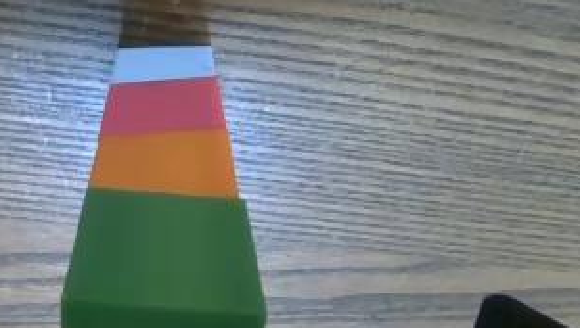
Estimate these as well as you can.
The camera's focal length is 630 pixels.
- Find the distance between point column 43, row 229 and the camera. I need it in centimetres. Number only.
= 18.7
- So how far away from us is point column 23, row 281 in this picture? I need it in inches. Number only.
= 7.7
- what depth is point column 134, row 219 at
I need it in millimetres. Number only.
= 94
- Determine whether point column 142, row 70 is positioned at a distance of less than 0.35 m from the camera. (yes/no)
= yes
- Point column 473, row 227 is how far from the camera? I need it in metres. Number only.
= 0.215
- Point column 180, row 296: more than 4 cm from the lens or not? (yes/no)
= yes
